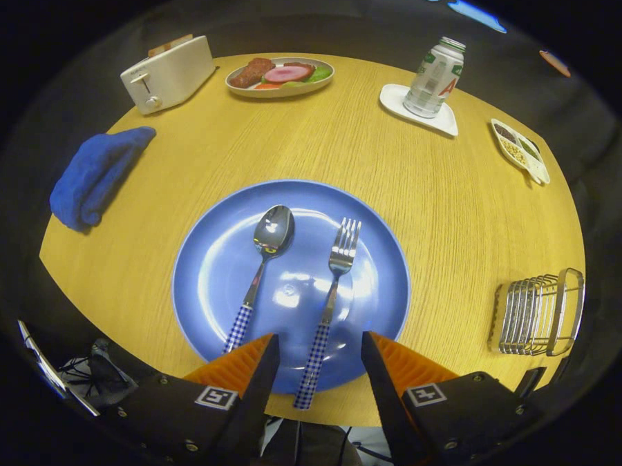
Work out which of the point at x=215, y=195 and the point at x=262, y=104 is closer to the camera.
The point at x=215, y=195.
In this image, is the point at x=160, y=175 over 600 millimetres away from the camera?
No.
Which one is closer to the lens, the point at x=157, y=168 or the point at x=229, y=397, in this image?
The point at x=229, y=397.
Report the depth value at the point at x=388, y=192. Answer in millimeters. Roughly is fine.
258 millimetres.
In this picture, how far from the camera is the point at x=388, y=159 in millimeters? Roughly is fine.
277 millimetres.
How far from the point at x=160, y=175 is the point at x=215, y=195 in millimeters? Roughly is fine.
117 millimetres.
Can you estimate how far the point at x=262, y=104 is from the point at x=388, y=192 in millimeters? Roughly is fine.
265 millimetres.
